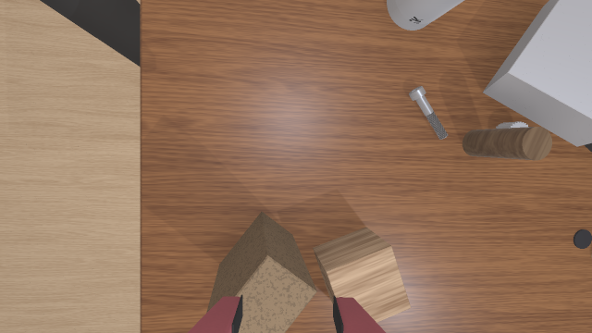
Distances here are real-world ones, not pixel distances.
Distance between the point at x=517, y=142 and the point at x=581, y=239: 171 mm
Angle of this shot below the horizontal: 81 deg
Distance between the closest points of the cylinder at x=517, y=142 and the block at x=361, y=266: 113 mm
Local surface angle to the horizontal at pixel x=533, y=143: 0 deg
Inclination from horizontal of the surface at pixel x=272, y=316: 0 deg
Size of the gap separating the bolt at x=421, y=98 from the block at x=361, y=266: 100 mm
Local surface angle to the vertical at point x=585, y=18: 70 deg
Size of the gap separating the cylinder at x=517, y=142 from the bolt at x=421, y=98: 20 mm
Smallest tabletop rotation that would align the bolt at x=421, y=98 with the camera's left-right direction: 55 deg
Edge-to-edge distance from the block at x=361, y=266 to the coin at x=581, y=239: 198 mm
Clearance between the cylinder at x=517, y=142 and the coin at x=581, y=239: 132 mm
